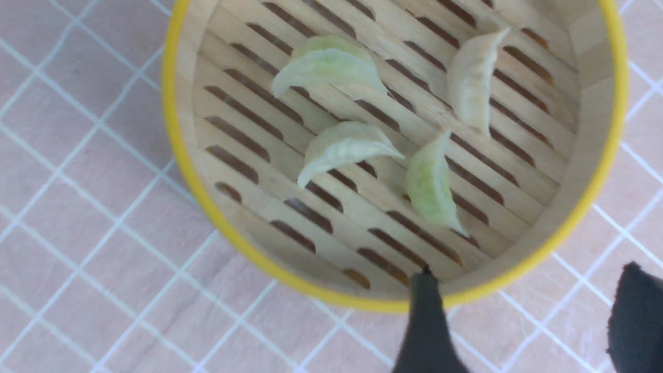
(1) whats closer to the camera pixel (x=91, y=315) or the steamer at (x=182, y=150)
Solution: the steamer at (x=182, y=150)
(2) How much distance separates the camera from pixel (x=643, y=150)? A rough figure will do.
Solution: 30 cm
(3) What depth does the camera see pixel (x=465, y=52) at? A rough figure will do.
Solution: 26 cm
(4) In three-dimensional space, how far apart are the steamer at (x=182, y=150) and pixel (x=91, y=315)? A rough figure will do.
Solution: 14 cm
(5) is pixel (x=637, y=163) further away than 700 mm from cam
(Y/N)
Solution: N
